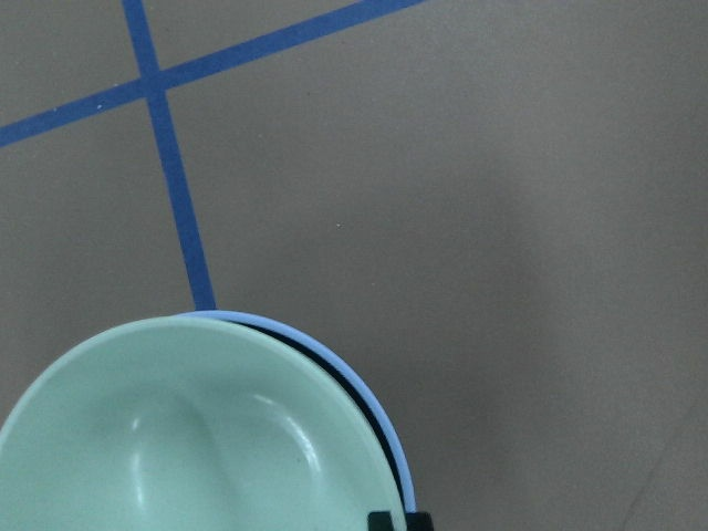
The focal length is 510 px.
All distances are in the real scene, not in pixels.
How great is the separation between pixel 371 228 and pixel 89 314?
13.8cm

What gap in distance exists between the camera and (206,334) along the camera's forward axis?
0.178m

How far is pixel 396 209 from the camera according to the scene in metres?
0.222

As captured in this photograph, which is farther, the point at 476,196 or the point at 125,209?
the point at 125,209

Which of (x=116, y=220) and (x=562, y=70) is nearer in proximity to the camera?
(x=562, y=70)

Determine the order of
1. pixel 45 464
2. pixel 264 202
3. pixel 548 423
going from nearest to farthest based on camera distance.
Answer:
pixel 45 464 < pixel 548 423 < pixel 264 202

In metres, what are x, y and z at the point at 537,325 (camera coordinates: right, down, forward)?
(0.076, 0.026, 0.212)

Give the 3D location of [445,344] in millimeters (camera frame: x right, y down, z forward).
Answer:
(39, 34, 216)

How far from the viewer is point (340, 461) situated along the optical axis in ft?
0.619

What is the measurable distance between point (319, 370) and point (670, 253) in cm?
14.9

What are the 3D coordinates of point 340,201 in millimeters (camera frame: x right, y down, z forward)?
(-6, -27, 226)

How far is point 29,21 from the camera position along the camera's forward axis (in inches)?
9.91

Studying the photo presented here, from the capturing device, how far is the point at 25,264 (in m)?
0.244

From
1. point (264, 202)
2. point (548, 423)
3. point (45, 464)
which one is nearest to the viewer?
point (45, 464)

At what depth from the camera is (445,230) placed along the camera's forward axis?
0.219 meters

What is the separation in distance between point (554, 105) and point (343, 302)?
0.404 feet

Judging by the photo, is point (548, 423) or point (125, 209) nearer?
point (548, 423)

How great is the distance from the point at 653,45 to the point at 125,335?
0.236 metres

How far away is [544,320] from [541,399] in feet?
0.107

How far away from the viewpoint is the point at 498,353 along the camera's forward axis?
0.699 ft

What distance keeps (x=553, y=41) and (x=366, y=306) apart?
0.456 feet

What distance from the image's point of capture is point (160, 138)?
0.239 m

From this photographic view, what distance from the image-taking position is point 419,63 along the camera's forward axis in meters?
0.225
